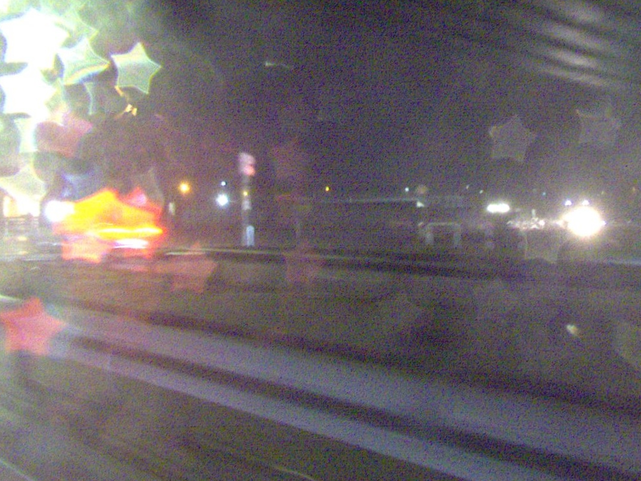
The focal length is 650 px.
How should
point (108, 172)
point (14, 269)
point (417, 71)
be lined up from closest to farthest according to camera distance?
point (14, 269) < point (417, 71) < point (108, 172)

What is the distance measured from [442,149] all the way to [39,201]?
3381 cm

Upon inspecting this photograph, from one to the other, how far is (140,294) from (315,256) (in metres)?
3.04

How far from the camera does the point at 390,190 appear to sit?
30.2 metres

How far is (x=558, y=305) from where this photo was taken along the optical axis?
1133 centimetres

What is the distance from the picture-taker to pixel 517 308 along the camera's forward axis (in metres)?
10.7

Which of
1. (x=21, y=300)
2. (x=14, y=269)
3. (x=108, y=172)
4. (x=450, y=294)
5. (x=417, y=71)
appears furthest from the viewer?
(x=108, y=172)

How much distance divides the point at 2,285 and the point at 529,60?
1293 cm

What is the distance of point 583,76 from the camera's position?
1628 cm

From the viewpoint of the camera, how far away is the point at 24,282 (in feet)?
45.0

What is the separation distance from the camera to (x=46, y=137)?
4937 centimetres

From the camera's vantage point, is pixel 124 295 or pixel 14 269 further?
pixel 14 269

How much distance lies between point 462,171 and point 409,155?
8.18 feet

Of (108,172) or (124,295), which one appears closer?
(124,295)

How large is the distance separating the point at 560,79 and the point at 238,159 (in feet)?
37.0

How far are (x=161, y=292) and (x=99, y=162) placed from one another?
133 ft

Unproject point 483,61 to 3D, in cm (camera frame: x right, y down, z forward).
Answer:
(375, -403, 1465)

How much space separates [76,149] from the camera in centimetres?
4846

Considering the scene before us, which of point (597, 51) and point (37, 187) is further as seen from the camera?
point (37, 187)

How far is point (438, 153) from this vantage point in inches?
1165

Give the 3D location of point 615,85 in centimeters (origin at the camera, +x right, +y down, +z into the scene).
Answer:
(804, -413, 1735)

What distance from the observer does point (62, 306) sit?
977 cm

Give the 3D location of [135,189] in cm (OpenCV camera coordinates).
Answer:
(-1519, -409, 5288)
